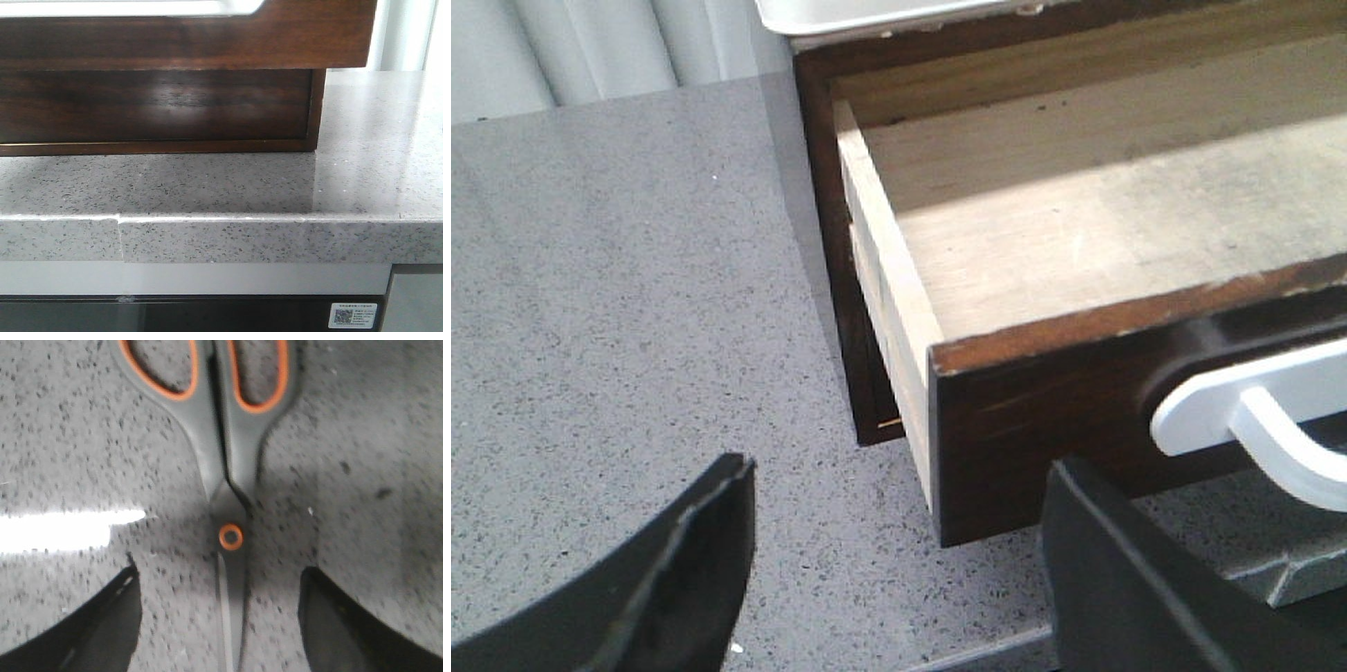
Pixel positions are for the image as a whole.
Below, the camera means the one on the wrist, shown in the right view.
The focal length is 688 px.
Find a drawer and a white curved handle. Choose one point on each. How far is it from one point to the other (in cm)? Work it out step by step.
Drawer: at (1037, 421), depth ≈ 17.0 cm
White curved handle: at (1263, 421), depth ≈ 16.8 cm
Gap in the image plane ≈ 5.4 cm
Depth gap = 17.0 − 16.8 = 0.2 cm
Straight-line distance = √(gap in the image plane² + depth gap²) = √(5.4² + 0.2²) = 5.4 cm
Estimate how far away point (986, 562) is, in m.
0.32
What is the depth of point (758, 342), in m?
0.44
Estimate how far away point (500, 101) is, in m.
0.69
